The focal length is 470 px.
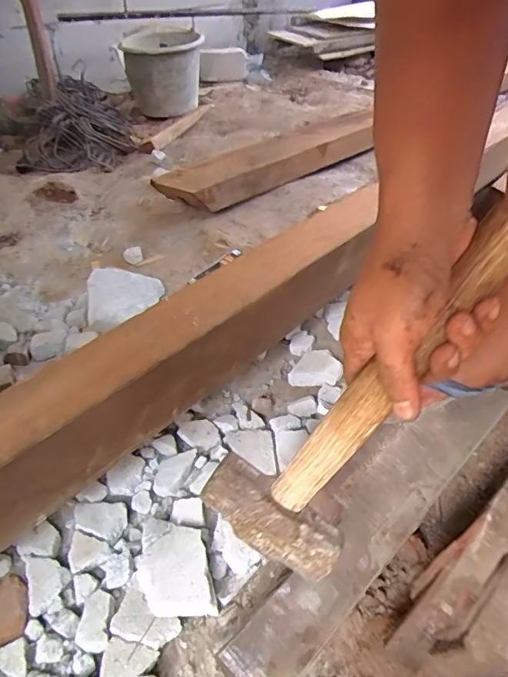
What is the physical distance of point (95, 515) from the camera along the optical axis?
20.21 inches

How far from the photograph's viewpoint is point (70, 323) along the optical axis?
776 mm

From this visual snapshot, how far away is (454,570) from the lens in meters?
0.38

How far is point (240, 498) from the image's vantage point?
332mm

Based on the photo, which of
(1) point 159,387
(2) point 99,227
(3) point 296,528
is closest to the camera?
(3) point 296,528

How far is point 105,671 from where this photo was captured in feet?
1.34

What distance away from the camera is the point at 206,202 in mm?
996

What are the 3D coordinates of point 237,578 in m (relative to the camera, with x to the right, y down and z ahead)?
(-0.017, 0.243, 0.476)

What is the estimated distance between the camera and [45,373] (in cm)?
40.6

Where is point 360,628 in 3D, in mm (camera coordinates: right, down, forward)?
(103, 280, 452)

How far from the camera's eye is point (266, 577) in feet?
1.59

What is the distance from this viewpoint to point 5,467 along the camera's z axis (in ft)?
1.16

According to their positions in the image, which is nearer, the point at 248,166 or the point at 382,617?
the point at 382,617

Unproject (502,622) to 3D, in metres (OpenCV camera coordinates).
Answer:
(0.187, 0.213, 0.352)

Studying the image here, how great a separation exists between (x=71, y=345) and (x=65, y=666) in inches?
17.67

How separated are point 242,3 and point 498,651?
2589 millimetres

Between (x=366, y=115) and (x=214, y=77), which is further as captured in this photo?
(x=214, y=77)

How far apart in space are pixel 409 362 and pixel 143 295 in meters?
0.61

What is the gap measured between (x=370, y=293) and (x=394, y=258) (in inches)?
0.89

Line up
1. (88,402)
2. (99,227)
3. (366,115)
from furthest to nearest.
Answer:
(366,115), (99,227), (88,402)

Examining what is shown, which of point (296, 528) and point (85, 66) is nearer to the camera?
point (296, 528)

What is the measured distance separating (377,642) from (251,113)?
156.3 centimetres

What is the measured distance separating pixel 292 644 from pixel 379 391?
10.00 inches
